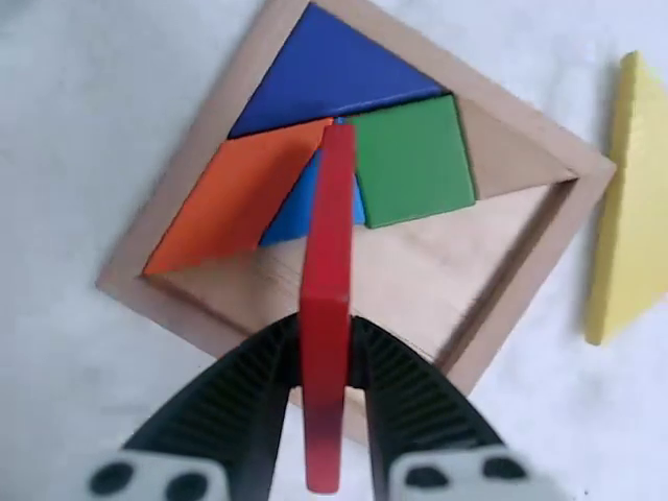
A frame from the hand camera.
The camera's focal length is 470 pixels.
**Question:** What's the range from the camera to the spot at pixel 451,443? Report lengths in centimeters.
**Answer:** About 8.1cm

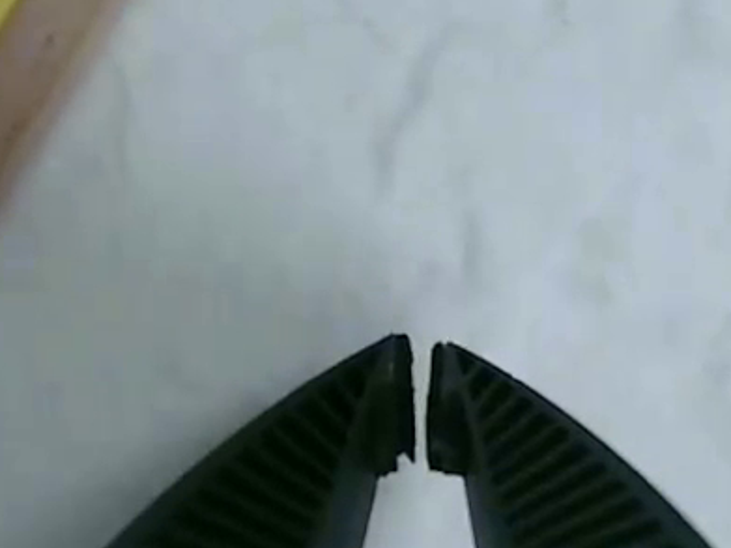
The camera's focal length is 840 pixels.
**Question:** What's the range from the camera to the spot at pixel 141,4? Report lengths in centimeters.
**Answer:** About 15.1cm

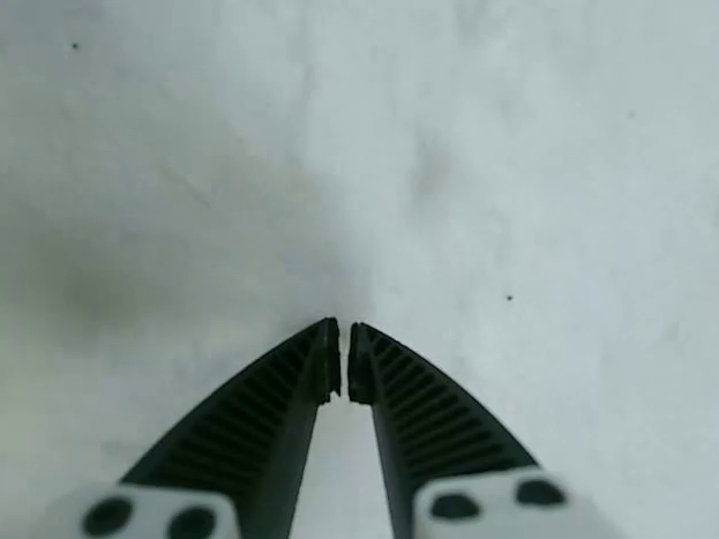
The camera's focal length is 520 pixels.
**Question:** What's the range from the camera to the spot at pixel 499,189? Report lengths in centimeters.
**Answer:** About 11.7cm

